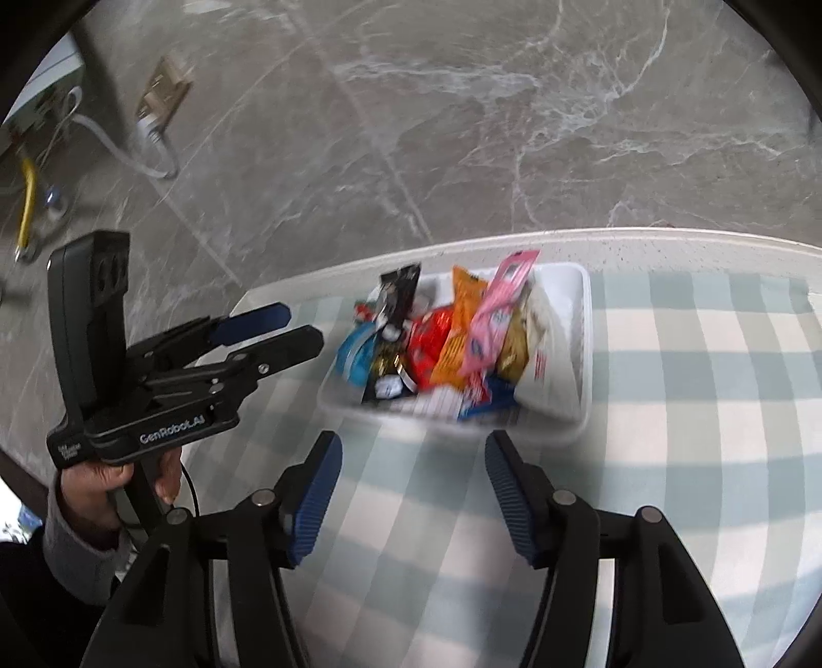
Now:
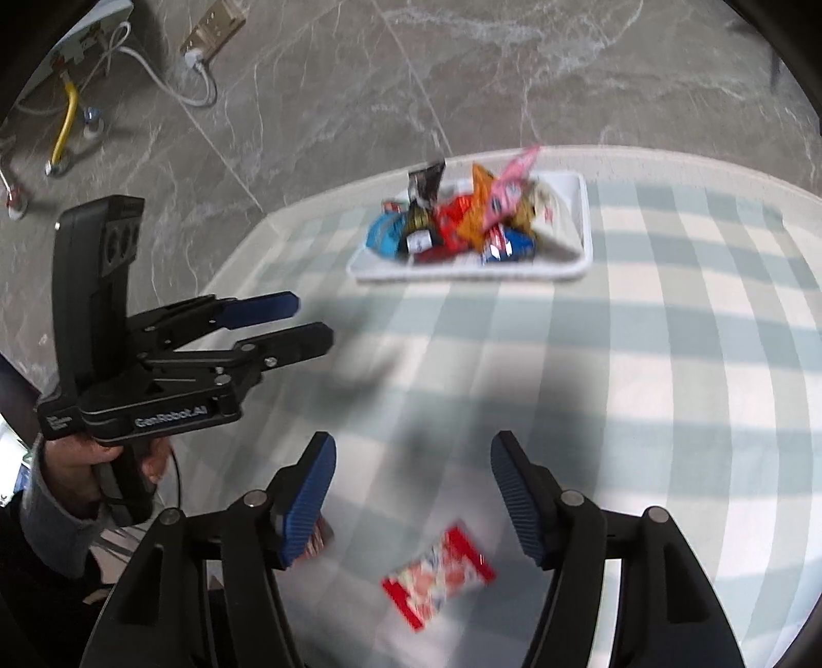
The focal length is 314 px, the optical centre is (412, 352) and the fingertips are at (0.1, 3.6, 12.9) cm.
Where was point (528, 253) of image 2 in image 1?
[512, 411]
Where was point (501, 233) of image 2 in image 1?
[483, 382]
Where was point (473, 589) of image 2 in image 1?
out of view
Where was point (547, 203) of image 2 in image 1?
[540, 341]
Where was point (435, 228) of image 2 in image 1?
[407, 366]
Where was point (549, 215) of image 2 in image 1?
[541, 363]
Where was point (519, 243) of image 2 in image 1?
[503, 397]
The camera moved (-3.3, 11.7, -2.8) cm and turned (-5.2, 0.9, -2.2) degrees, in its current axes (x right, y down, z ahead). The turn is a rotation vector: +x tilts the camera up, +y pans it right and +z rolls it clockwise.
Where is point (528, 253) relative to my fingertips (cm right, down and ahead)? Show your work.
In image 1: (512, 411)
Lens distortion: too large to triangulate
Depth by eye ≈ 26.8 cm
Right of the camera ≈ 10.8 cm
Down from the camera ≈ -9.3 cm
Offset = (right, down, depth) - fingertips = (10.8, -9.3, 26.8) - (0.1, 3.6, 12.9) = (10.7, -12.9, 13.9) cm
Between the fingers? no
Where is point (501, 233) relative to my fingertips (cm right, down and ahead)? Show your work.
In image 1: (483, 382)
Lens distortion: too large to triangulate
Depth by eye ≈ 28.1 cm
Right of the camera ≈ 8.7 cm
Down from the camera ≈ -11.6 cm
Offset = (right, down, depth) - fingertips = (8.7, -11.6, 28.1) - (0.1, 3.6, 12.9) = (8.6, -15.2, 15.2) cm
Between the fingers? no
